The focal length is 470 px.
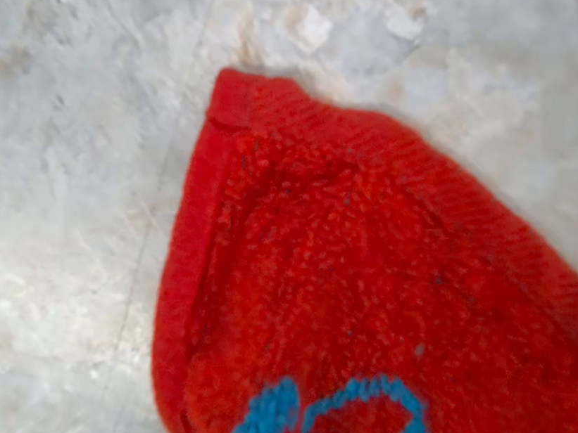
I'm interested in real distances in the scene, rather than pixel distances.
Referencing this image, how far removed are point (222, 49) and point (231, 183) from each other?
2.3 centimetres

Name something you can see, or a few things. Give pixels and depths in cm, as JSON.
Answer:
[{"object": "red cloth", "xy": [429, 298], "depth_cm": 8.8}]

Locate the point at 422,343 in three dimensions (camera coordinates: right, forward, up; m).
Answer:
(0.026, 0.089, -0.023)

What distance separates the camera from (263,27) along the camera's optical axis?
87 millimetres

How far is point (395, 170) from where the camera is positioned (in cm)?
8.6

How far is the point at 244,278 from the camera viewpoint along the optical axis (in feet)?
0.29

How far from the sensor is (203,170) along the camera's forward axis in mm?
87

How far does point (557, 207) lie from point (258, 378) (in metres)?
0.06

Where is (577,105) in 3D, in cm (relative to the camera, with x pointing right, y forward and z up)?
(5.3, 8.6, 1.9)

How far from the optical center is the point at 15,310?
97 millimetres

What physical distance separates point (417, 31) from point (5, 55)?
74mm

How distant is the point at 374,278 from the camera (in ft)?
0.29

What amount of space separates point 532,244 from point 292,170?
0.155ft

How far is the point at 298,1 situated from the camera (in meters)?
0.09

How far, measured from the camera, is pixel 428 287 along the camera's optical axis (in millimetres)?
88
